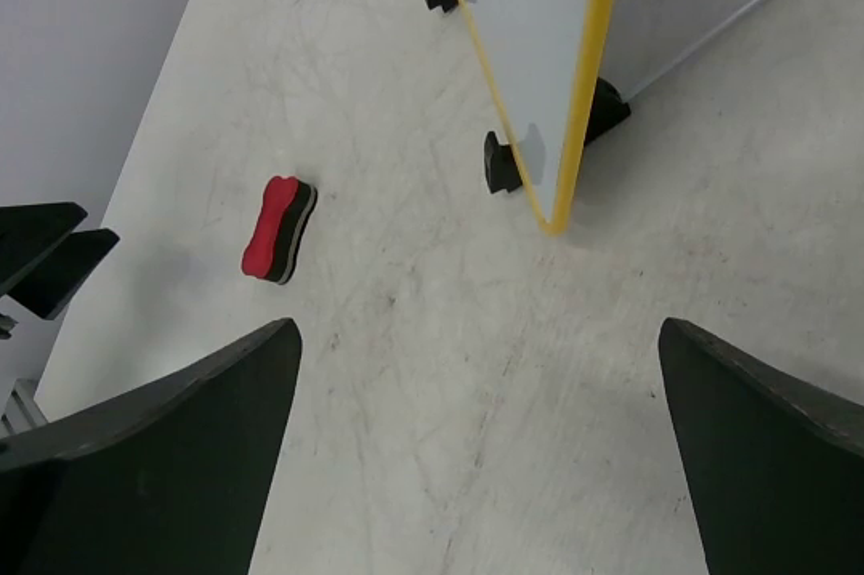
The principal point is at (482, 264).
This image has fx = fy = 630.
What is the vector from the point where the gripper's fingertips close together to the small red eraser? Camera axes: x right, y down, z forward. Unit: cm. (-12.6, -6.1, 26.5)
